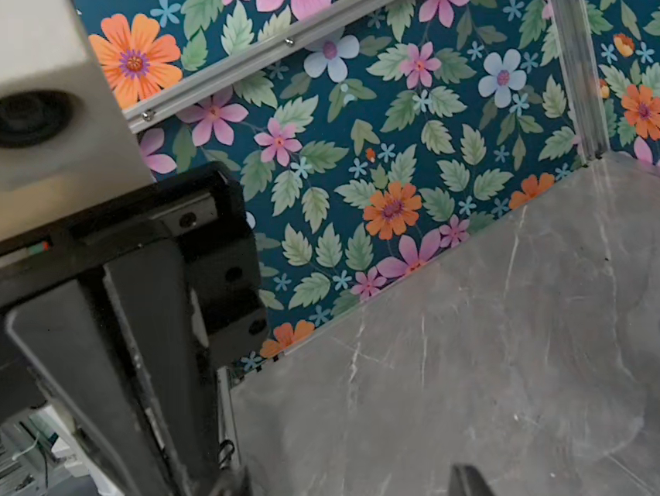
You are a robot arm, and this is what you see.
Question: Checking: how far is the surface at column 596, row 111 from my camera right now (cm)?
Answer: 86.6 centimeters

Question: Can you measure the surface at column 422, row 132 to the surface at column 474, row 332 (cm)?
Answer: 32.0 centimeters

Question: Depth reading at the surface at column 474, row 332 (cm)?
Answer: 68.0 centimeters

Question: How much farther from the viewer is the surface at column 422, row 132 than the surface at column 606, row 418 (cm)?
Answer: 31.2 centimeters

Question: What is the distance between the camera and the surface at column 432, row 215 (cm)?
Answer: 89.5 centimeters

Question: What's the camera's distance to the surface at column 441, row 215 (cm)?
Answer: 89.8 centimeters

